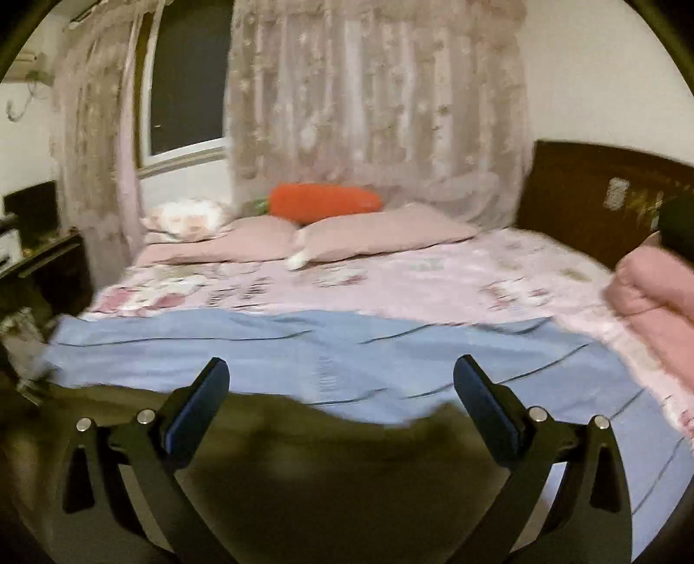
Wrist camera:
How long would a straight line from the orange carrot toy at 325,200 to the big bed at 391,278 be? Answer: ~54.1cm
How long would a straight line from the blue cloth at 330,347 to the flowery pillow at 187,217 be? Answer: ~73.7cm
How long would a straight line from the spot at 329,441 to the spot at 335,443 be? Answer: ~0.5cm
How long would a straight line from the spot at 427,217 to the spot at 385,63 be? Answer: ~78.5cm
